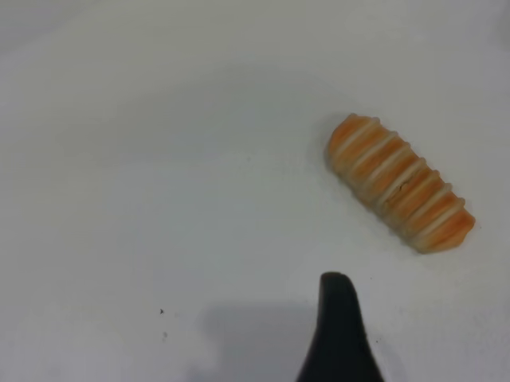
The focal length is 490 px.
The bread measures 2.5 inches across.
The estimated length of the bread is 5.8 inches.
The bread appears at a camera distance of 16.5 inches.
